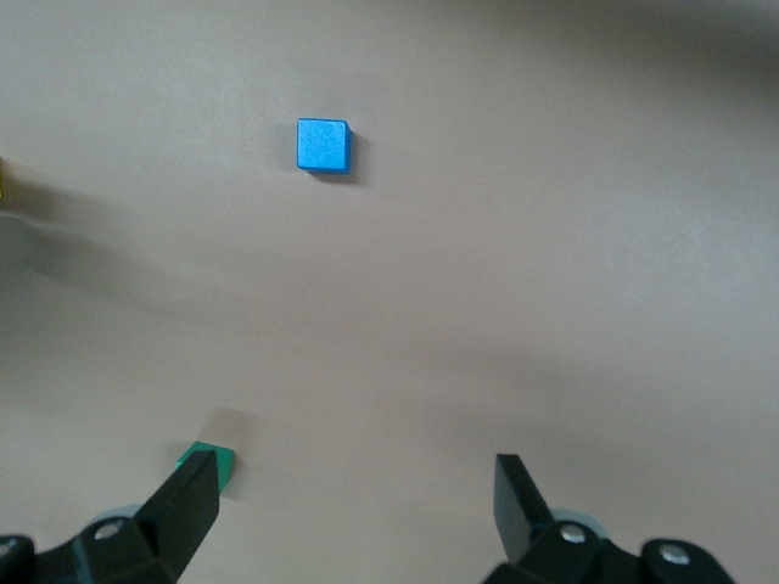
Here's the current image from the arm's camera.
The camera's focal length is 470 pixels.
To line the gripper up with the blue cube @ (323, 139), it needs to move 2.2 inches left.
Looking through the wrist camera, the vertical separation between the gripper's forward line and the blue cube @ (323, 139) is 7.0 inches up.
